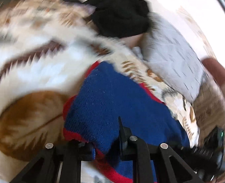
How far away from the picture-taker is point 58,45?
0.715 ft

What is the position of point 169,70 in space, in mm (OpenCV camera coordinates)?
(287, -107, 450)

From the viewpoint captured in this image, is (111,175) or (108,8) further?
(108,8)

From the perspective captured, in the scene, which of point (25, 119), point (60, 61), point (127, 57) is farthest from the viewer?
point (127, 57)

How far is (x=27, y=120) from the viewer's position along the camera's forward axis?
0.098m

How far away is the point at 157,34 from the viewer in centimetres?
42.2

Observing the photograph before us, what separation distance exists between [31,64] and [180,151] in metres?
0.358

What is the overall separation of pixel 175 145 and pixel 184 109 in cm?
40.7

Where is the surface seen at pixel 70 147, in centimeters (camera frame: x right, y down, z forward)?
(-3.2, 4.4, 6.6)

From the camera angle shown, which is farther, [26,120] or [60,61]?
[60,61]

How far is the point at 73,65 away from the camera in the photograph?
0.212 meters

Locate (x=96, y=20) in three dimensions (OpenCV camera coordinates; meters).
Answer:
(-0.074, -0.355, 0.416)

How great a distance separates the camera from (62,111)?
0.140 m

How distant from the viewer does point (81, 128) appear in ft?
0.278

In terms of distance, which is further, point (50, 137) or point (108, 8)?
point (108, 8)

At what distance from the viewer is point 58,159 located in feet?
0.200

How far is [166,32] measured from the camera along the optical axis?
42.4cm

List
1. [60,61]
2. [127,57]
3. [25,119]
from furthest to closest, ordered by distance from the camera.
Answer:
1. [127,57]
2. [60,61]
3. [25,119]

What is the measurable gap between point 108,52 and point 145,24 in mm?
348

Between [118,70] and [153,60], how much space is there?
21.2 cm

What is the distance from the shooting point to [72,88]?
176 mm

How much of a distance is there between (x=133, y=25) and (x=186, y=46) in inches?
14.04

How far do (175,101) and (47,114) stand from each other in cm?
54.7
